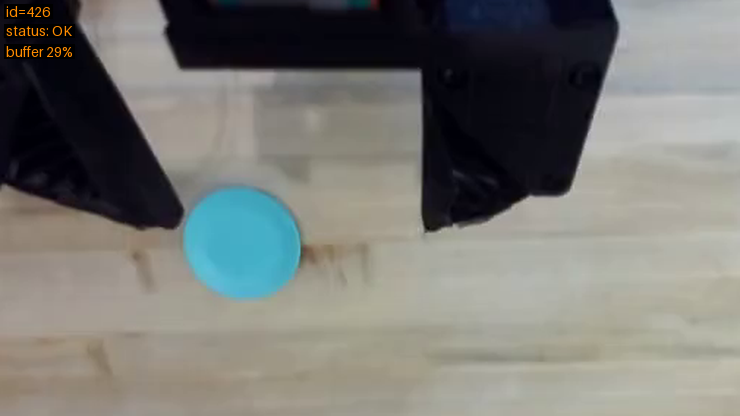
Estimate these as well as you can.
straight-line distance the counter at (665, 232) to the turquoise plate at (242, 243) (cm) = 42.5
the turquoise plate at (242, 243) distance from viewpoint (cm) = 53.1
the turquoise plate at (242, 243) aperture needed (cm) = 11.5
